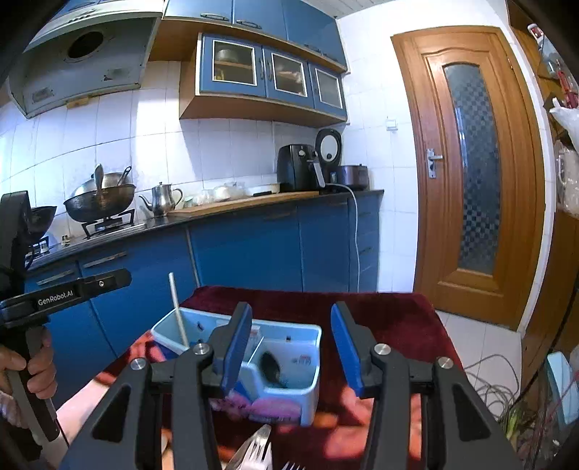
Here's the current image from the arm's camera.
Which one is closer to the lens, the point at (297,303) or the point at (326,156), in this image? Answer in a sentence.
Pretty sure it's the point at (297,303).
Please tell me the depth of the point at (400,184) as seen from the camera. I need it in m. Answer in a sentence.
It's 1.28 m away.
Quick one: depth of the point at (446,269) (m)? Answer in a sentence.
The camera is 1.15 m from the point at (446,269).
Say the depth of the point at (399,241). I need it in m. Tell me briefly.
Roughly 1.39 m.
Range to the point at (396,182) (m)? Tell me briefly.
Maybe 1.29 m.
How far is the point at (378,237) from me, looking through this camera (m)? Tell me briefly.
1.49 m, roughly.
